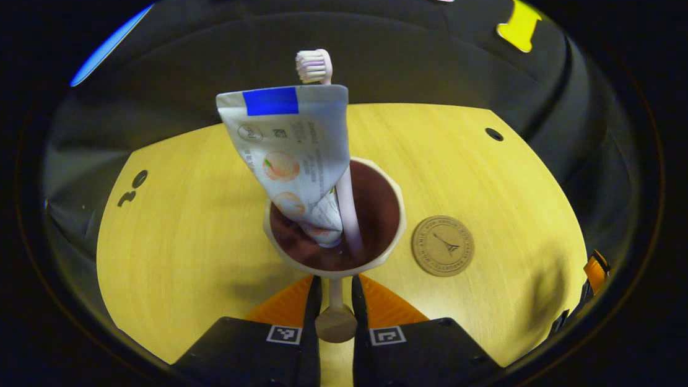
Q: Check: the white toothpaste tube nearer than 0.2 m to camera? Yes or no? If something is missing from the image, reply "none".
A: yes
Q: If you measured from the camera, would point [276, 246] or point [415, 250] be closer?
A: Comparing how far point [276, 246] and point [415, 250] are from the camera, the nearer is point [276, 246].
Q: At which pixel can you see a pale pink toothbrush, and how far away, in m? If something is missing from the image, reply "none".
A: [313, 65], 0.084 m
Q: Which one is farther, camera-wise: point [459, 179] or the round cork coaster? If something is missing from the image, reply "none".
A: Of point [459, 179] and the round cork coaster, the camera is farther from point [459, 179].
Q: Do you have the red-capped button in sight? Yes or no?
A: no
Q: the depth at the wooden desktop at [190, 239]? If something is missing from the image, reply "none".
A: The distance from the camera to the wooden desktop at [190, 239] is 0.210 m.
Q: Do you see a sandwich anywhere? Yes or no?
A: no
